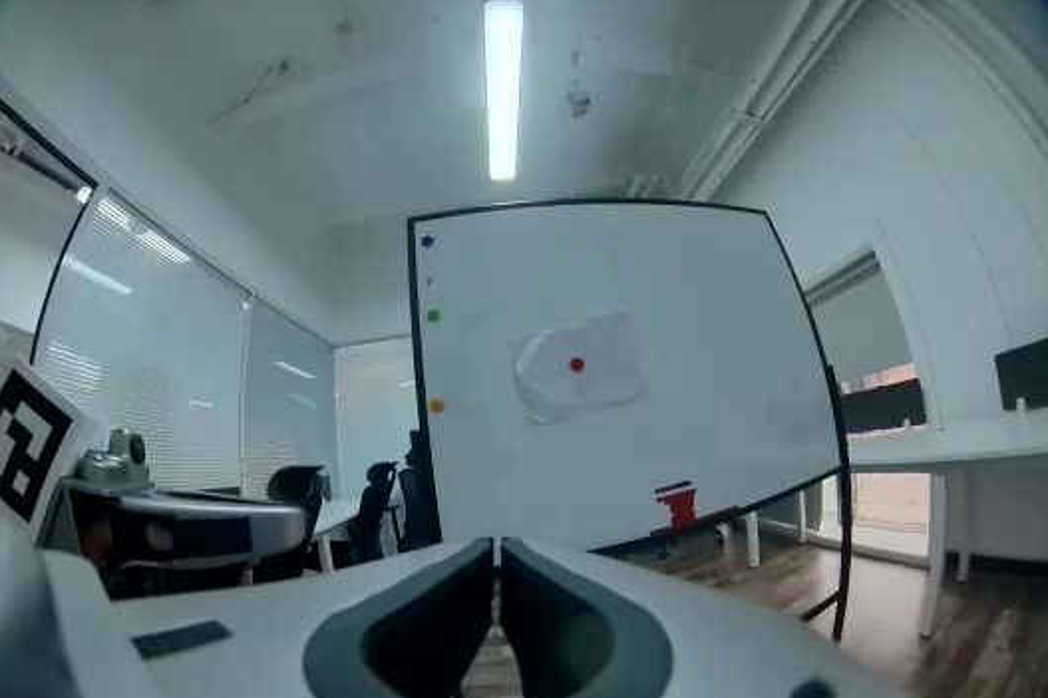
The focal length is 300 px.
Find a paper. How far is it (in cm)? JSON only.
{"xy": [595, 382], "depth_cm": 64.9}
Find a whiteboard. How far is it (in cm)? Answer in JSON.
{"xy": [708, 420], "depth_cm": 62.8}
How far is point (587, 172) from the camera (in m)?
2.495
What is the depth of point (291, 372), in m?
2.318
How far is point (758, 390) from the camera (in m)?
0.638
